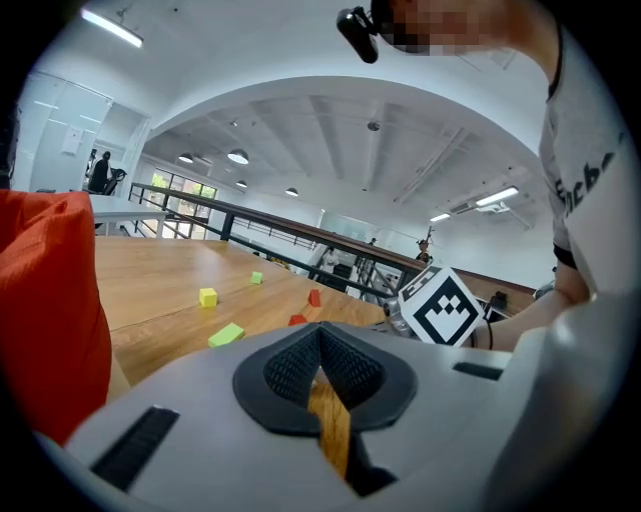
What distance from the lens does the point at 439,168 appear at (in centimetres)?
282.2

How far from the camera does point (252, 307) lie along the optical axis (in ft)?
1.12

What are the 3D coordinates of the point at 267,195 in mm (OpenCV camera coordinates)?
(-2013, -2227, 5722)

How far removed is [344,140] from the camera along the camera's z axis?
10.534 ft

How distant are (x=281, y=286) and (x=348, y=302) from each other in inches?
10.33

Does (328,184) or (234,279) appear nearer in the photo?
(234,279)

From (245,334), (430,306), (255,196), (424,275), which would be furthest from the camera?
(255,196)

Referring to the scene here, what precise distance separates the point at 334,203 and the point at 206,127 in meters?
4.85

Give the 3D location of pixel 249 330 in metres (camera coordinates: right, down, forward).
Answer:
(-0.134, 0.158, 0.263)

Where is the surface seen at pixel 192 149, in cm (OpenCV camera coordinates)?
(-443.3, -359.7, 381.3)

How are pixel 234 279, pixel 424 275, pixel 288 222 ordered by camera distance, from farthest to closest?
pixel 288 222 → pixel 234 279 → pixel 424 275

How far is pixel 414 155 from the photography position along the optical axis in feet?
9.34

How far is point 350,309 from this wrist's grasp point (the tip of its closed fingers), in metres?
0.45

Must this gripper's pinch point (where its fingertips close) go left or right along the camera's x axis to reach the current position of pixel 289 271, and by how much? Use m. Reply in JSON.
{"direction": "left", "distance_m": 0.144}

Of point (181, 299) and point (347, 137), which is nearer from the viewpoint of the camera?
point (181, 299)

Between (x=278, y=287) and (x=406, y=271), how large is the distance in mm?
652

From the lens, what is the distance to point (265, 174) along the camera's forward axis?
5720 mm

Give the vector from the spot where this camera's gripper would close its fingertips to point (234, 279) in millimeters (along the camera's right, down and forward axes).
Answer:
(-275, 40, 335)

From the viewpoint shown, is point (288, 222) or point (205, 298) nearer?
point (205, 298)

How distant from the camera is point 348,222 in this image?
18.027ft

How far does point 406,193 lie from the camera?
170.39 inches

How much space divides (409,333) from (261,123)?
4639mm

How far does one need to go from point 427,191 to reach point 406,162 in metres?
1.51

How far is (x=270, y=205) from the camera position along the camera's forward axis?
571.8cm

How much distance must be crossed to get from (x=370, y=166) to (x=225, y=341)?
4.79m

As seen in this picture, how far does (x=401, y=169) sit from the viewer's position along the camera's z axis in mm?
3591

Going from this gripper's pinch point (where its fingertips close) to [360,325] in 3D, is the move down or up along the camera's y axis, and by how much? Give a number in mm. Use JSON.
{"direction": "down", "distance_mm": 171}
